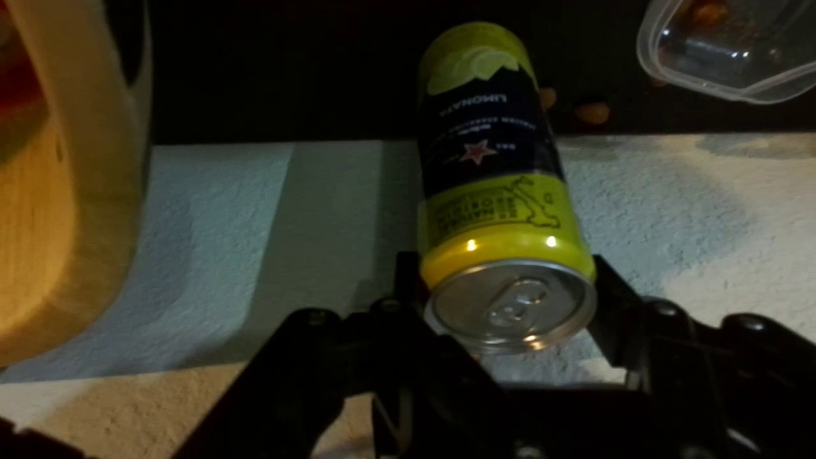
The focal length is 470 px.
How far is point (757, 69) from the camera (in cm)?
21.8
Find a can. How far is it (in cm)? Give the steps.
Location: (494, 159)
Edge pixels: (418, 213), (561, 168)
Size in the image = √((561 - 418)² + (213 - 168)²) = 150 px
True size ≈ 5.0 cm
Distance = focal length × true size / size in the image = 470 × 5.0 / 150 = 15.7 cm
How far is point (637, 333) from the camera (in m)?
0.12
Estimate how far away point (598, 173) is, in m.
0.26
